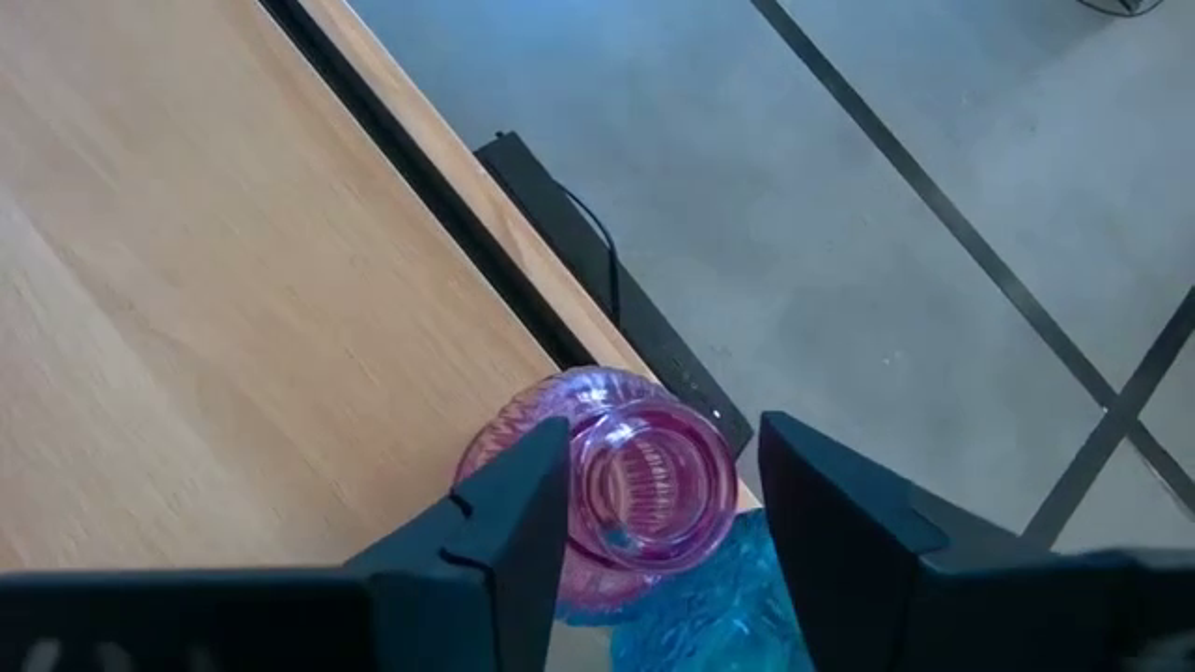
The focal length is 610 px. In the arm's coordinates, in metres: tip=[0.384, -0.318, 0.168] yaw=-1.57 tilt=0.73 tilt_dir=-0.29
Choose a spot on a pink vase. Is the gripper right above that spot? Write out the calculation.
Pink vase: pixel (602, 490)
Spot straight below the gripper: (655, 445)
Offset right in the picture ≈ -0.010 m
Offset up in the picture ≈ -0.008 m
Picture right, in the arm's axes = (cos(yaw), sin(yaw)) = (cos(-1.57), sin(-1.57)) = (0.001, -1.000)
Picture up, in the arm's axes = (-sin(yaw), cos(yaw)) = (1.000, 0.001)
Move = offset right × picture right + offset up × picture up = -0.010 × (0.001, -1.000) + (-0.008) × (1.000, 0.001) = (-0.008, 0.010) m
New position = tip + move = (0.384, -0.318) + (-0.008, 0.010) = (0.376, -0.308) m
Distance to move = √((-0.008)² + 0.010²) = 0.013 m
Lined up (within 0.02 m)? 0.013 < 0.02, so yes
